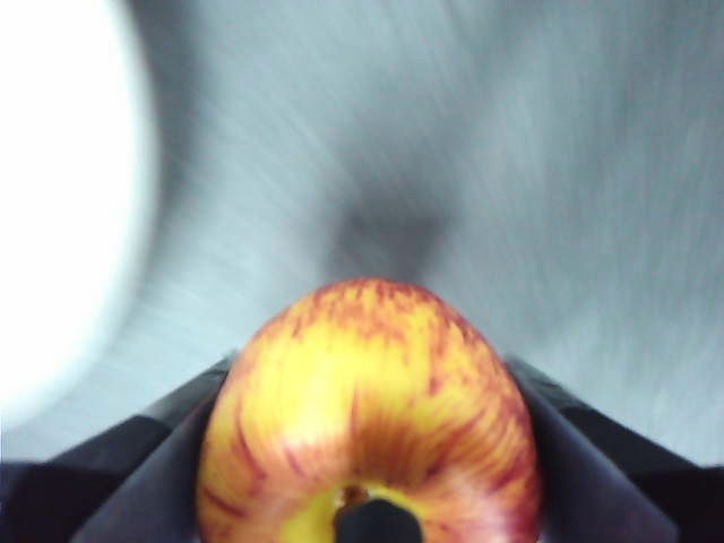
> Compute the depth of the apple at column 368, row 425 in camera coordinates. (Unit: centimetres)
8.1 cm
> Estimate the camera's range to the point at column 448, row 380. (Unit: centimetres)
8.6 cm
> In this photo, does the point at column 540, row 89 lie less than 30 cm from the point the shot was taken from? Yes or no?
yes
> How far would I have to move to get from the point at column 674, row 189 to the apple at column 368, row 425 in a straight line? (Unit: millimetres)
134 mm
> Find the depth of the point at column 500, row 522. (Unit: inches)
3.3 in
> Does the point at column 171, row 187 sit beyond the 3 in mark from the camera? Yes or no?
yes
